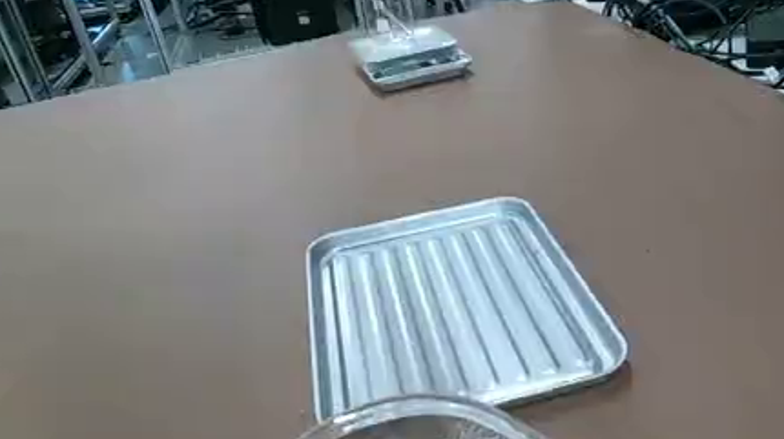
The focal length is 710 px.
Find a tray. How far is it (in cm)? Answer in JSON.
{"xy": [462, 301], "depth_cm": 51.9}
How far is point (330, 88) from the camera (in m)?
1.046
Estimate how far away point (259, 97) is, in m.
1.058
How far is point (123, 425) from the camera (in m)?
0.460
